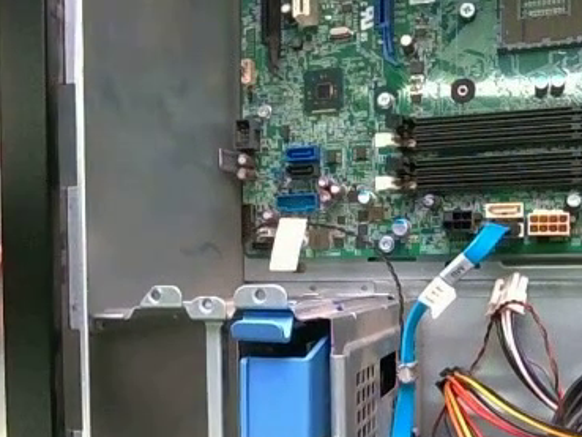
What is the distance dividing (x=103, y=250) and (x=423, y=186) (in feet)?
0.500

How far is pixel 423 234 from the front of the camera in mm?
311

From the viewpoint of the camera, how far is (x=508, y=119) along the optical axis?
0.969 ft

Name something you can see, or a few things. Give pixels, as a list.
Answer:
- flat blue data cable [404, 426]

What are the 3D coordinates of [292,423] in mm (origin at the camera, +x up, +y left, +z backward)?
(-61, 0, -181)

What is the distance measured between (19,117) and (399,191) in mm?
179

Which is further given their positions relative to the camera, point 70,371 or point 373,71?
point 373,71

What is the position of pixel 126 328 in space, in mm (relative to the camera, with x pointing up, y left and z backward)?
(-45, 65, -253)

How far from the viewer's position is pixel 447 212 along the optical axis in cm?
29.6

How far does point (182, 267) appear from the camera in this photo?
0.301m

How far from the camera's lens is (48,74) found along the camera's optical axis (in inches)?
8.03

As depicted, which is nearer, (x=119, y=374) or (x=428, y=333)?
(x=119, y=374)

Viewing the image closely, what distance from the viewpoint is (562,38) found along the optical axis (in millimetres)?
292

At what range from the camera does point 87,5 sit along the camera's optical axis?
0.248 meters

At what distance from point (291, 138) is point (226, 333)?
0.543 feet

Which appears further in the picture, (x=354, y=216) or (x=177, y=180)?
(x=354, y=216)

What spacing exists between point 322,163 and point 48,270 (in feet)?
0.558

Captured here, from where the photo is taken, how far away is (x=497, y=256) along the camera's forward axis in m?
0.301
